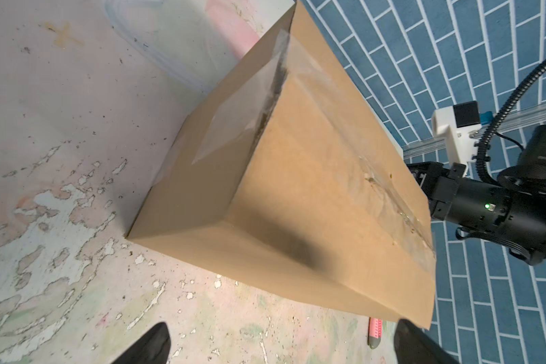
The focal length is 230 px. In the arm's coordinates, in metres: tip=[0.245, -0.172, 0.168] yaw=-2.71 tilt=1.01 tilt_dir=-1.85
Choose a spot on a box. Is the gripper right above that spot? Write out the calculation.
Box: pixel (285, 201)
Where the gripper would land: (145, 292)
Offset right in the image ≈ -0.002 m
Offset up in the image ≈ 0.050 m
Image right, in the arm's axes = (cos(yaw), sin(yaw)) = (cos(-2.71), sin(-2.71)) = (-0.908, -0.418)
Image up, in the arm's axes = (-sin(yaw), cos(yaw)) = (0.418, -0.908)
Move = offset right × image right + offset up × image up = -0.002 × (-0.908, -0.418) + 0.050 × (0.418, -0.908) = (0.023, -0.045) m
Goal = tip + move = (0.245, -0.172) + (0.023, -0.045) = (0.268, -0.217) m
Length of the move = √(0.023² + (-0.045)²) = 0.051 m
Lined up (within 0.02 m)? 0.051 ≥ 0.02, so no
